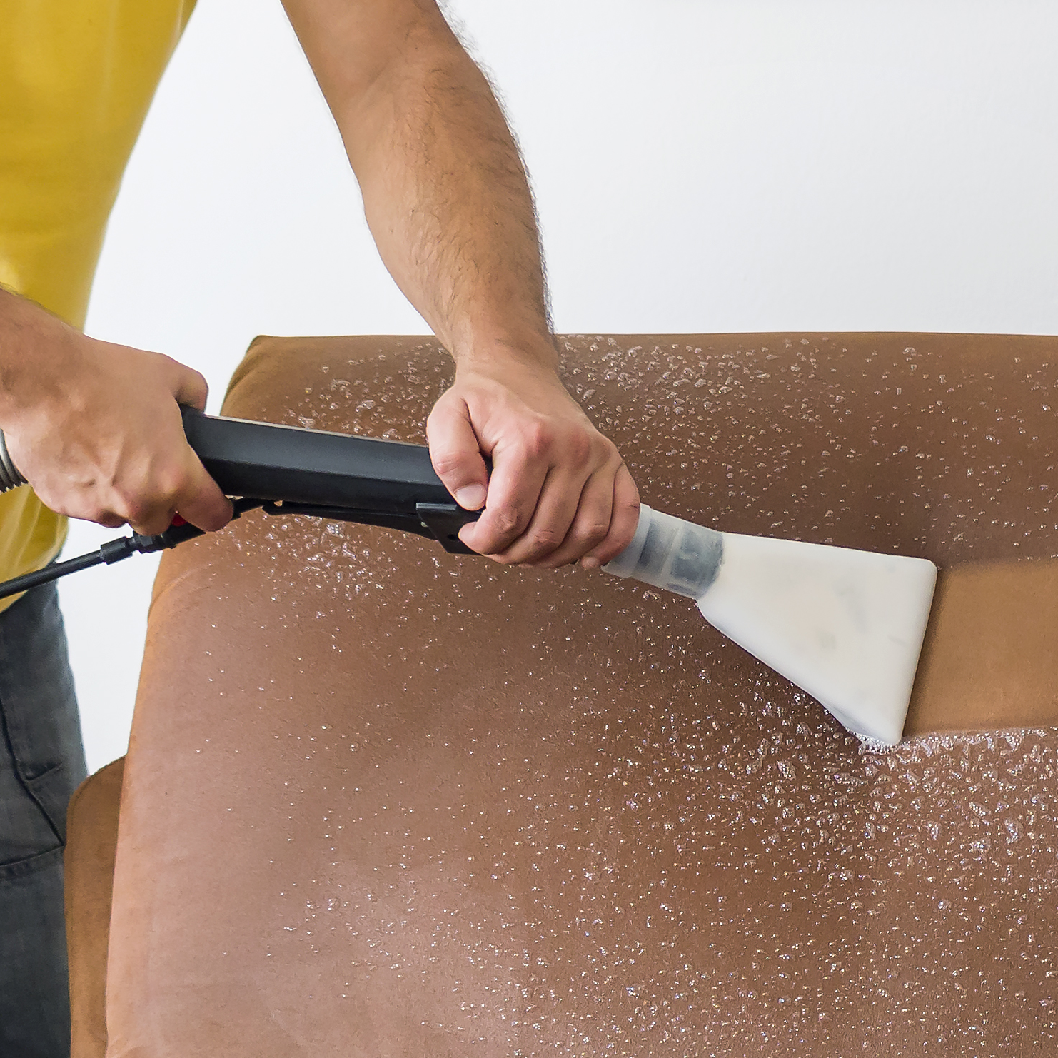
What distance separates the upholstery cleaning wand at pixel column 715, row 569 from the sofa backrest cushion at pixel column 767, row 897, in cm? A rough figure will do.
I get 17 centimeters.
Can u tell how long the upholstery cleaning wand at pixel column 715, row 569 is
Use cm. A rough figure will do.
close to 39 centimeters
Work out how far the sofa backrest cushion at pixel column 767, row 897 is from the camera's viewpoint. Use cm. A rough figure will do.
Roughly 138 centimeters.
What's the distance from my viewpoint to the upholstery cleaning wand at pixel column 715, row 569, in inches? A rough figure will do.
53 inches.
